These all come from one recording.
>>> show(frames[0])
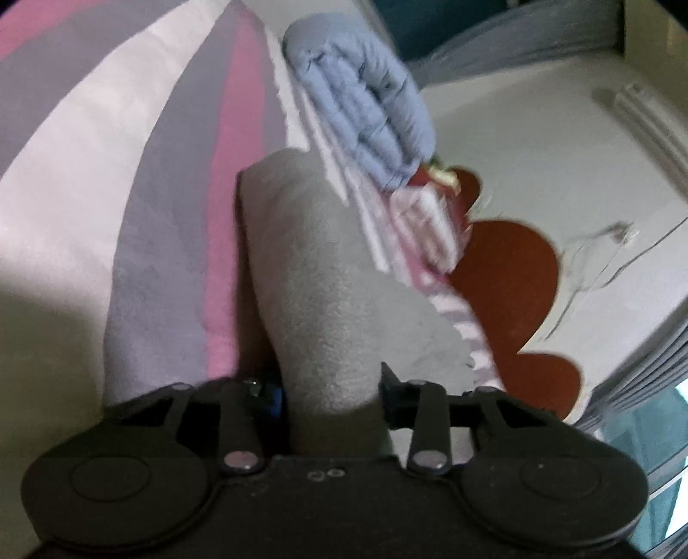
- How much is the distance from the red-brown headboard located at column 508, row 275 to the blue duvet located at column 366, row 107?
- 956 millimetres
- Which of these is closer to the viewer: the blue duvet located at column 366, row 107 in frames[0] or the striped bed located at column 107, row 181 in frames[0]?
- the striped bed
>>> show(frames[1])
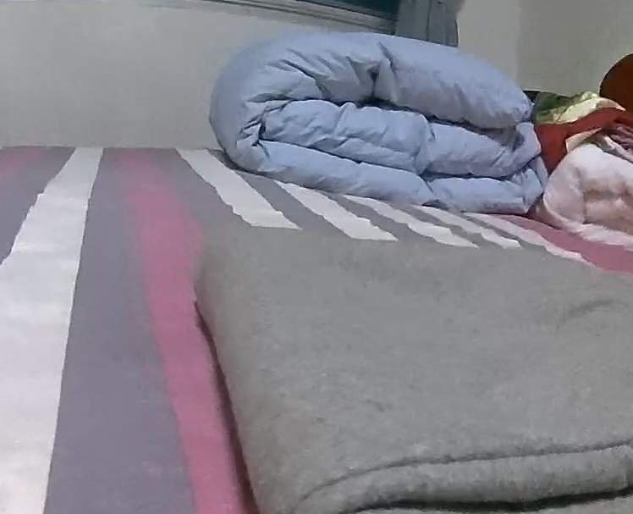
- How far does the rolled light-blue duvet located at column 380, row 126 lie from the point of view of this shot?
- 1042 millimetres
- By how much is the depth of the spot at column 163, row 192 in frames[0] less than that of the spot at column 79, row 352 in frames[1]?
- 172 millimetres
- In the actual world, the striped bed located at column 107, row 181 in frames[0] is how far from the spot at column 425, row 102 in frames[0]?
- 2128 millimetres
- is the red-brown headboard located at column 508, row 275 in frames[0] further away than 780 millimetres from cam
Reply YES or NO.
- YES
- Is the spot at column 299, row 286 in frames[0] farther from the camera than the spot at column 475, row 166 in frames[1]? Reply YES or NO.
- NO
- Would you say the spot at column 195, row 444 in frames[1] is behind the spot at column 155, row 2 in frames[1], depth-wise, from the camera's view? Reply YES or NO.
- NO
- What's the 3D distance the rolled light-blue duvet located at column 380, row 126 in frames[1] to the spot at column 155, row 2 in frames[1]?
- 1005 millimetres
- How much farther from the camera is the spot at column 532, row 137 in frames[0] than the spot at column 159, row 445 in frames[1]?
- 1275 millimetres
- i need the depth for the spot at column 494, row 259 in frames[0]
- 1352 millimetres
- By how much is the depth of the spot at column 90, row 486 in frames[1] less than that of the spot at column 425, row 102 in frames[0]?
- 1547 millimetres
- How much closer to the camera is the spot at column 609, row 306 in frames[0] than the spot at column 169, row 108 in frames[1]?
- 717 millimetres
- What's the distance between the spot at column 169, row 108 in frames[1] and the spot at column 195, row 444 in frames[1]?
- 1681 millimetres
